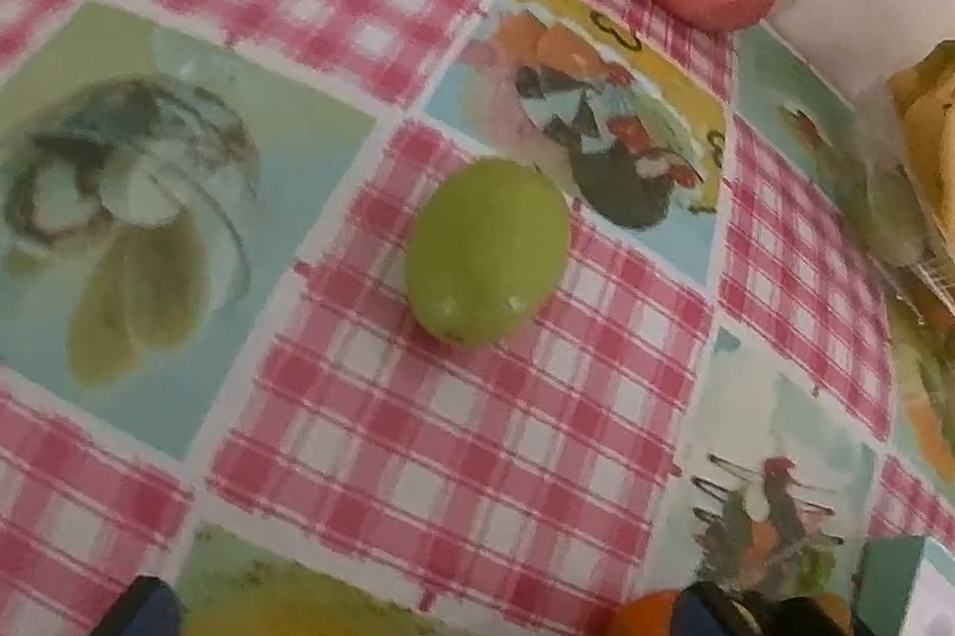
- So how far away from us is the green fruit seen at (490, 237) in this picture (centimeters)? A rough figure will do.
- 13 cm
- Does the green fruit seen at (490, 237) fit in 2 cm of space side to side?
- No
